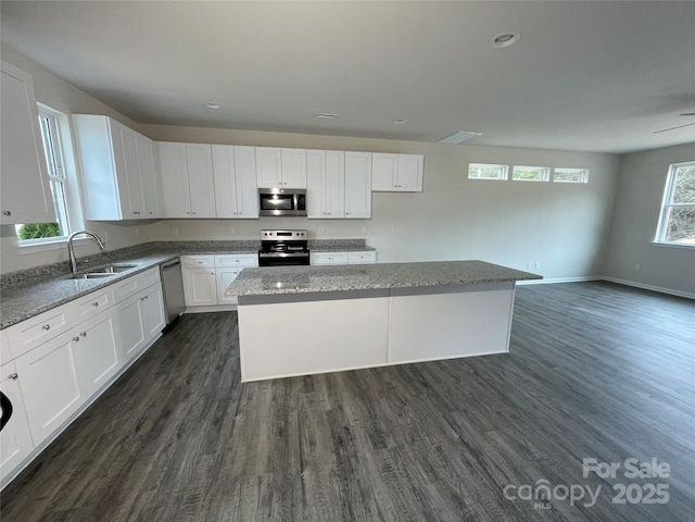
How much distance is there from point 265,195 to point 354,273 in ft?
7.87

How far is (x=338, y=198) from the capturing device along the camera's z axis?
14.8 feet

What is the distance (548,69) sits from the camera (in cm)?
233

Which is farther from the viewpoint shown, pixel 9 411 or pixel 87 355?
pixel 87 355

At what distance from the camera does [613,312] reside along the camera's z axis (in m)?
4.30

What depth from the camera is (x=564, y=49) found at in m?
2.05

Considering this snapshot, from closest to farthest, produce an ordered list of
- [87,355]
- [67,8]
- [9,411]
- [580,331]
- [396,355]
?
[9,411]
[67,8]
[87,355]
[396,355]
[580,331]

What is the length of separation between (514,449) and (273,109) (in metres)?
4.06

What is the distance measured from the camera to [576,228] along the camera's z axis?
19.9ft

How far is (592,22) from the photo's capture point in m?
1.74

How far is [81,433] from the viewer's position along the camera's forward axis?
1865 mm

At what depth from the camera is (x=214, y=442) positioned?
5.93 ft

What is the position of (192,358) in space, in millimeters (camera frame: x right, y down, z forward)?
(-1633, 1025, 2840)

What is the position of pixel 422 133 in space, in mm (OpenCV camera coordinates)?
(1224, -2070, 4367)

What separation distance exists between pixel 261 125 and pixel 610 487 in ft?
16.5

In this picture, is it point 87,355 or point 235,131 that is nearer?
point 87,355

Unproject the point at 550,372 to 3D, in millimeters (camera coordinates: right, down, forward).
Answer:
(1990, 1094, 2645)

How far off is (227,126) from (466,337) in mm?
4397

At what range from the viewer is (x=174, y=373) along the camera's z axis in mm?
2576

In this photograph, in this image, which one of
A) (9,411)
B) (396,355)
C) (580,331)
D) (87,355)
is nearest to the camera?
(9,411)

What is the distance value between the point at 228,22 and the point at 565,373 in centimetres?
405

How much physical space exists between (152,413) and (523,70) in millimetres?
4154

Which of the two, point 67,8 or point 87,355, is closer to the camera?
point 67,8
